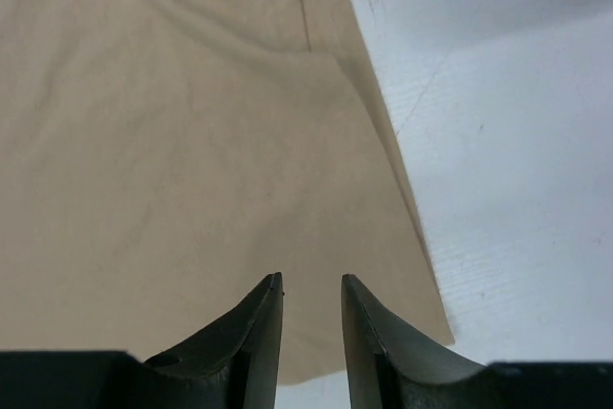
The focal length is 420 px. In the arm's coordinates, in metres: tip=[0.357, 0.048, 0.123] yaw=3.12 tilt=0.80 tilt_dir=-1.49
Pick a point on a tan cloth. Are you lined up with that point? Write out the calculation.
Tan cloth: at (170, 154)
Where the gripper would land if lowered vertically: (331, 249)
Gap right in the image ≈ -0.101 m
Gap up in the image ≈ 0.060 m
Image right, in the arm's axes = (cos(yaw), sin(yaw)) = (cos(3.12), sin(3.12)) = (-1.000, 0.022)
Image up, in the arm's axes = (-sin(yaw), cos(yaw)) = (-0.022, -1.000)
Move = gap right × image right + gap up × image up = -0.101 × (-1.000, 0.022) + 0.060 × (-0.022, -1.000) = (0.100, -0.062) m
New position = tip + move = (0.357, 0.048) + (0.100, -0.062) = (0.457, -0.014) m
Length of the move = √(0.100² + (-0.062)²) = 0.118 m
Lined up (within 0.02 m)? 0.118 ≥ 0.02, so no
